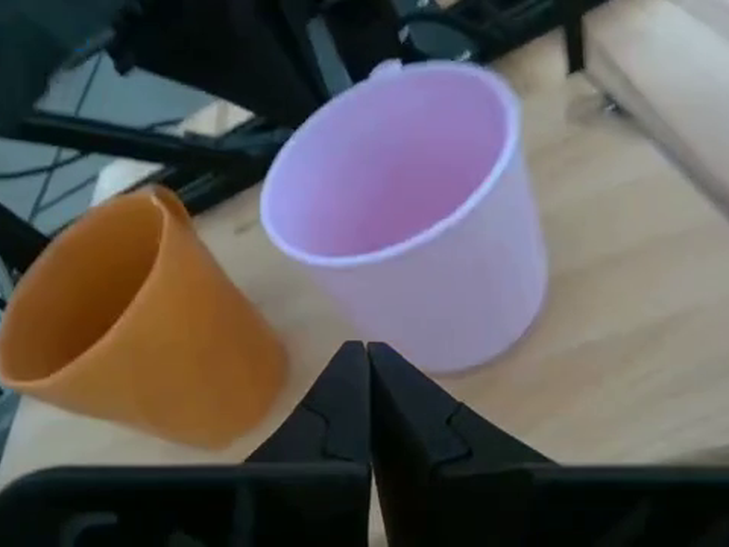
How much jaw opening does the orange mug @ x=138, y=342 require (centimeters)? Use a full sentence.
The breadth of the orange mug @ x=138, y=342 is about 7.7 centimeters.
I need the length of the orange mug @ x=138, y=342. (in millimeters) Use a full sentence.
A ruler laid along the orange mug @ x=138, y=342 would read about 109 millimeters.
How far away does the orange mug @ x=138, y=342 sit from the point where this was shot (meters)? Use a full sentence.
Looking through the camera, the orange mug @ x=138, y=342 is about 0.163 meters away.
